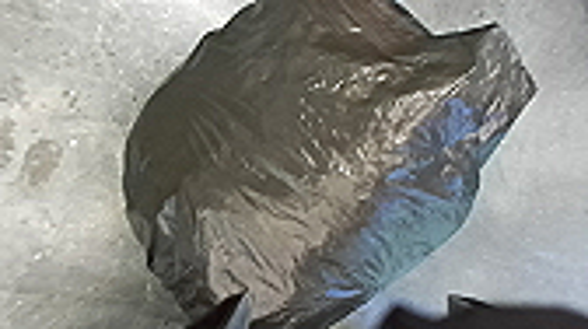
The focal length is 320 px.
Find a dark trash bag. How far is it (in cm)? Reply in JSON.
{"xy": [316, 134], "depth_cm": 19.5}
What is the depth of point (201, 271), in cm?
20.5
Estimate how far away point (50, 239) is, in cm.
31.4
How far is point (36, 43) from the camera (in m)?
0.286
